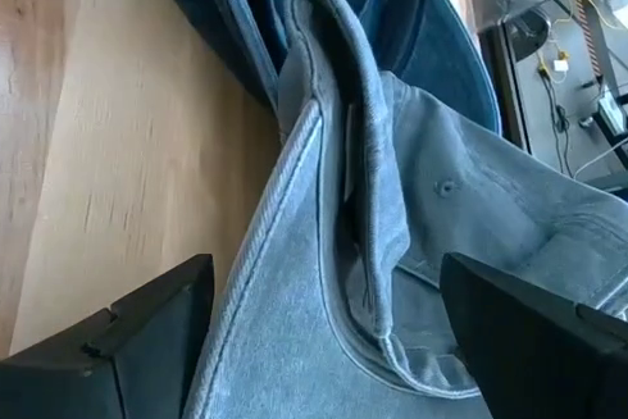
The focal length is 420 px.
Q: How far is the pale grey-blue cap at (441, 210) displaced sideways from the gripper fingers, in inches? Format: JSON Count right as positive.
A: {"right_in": 2.3}
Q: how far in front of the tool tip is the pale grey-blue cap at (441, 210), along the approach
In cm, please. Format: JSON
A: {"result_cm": 8.6}
